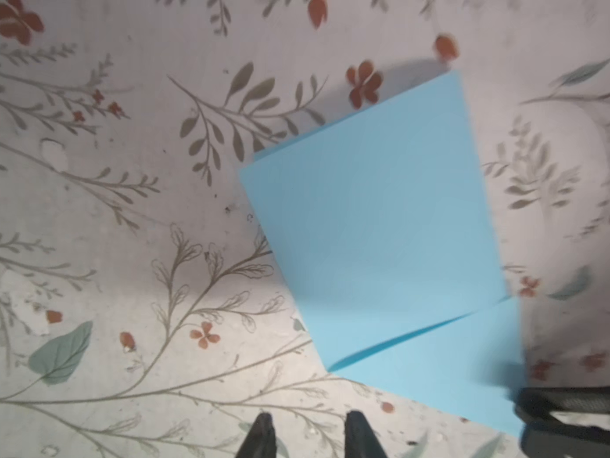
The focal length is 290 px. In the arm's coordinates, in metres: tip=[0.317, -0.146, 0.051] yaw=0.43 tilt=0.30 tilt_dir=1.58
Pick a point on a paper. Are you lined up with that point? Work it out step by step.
Paper: at (368, 200)
Where the gripper would land: (297, 351)
Offset right in the picture ≈ 0.033 m
Offset up in the picture ≈ 0.067 m
Picture right, in the arm's axes = (cos(yaw), sin(yaw)) = (cos(0.43), sin(0.43)) = (0.909, 0.417)
Picture up, in the arm's axes = (-sin(yaw), cos(yaw)) = (-0.417, 0.909)
Move = offset right * picture right + offset up * picture up = 0.033 * (0.909, 0.417) + 0.067 * (-0.417, 0.909) = (0.002, 0.075) m
Target = tip + move = (0.317, -0.146) + (0.002, 0.075) = (0.319, -0.071) m
Length of the move = sqrt(0.002^2 + 0.075^2) = 0.075 m
Lined up (within 0.02 m)? 0.075 >= 0.02, so no
